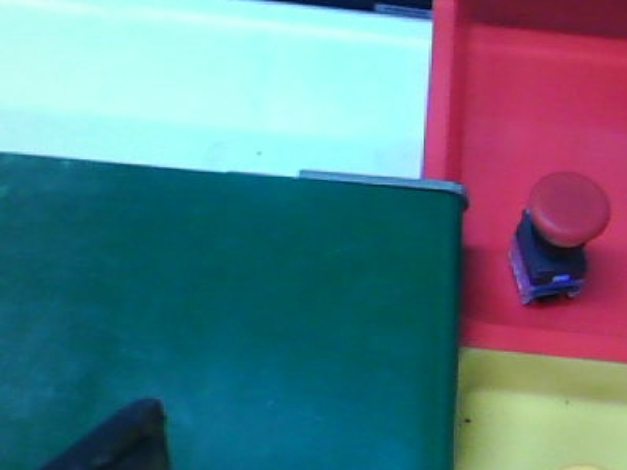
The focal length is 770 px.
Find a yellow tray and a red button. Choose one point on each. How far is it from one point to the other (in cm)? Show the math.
Yellow tray: pixel (539, 414), depth ≈ 38.7 cm
Red button: pixel (571, 205), depth ≈ 35.4 cm
Gap in the image plane ≈ 10.3 cm
Depth gap = 38.7 - 35.4 = 3.3 cm
Distance = sqrt(gap in the image plane^2 + depth gap^2) = sqrt(10.3^2 + 3.3^2) = 10.8 cm
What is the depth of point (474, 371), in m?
0.379
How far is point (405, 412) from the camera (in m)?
0.314
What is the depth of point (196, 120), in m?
0.454
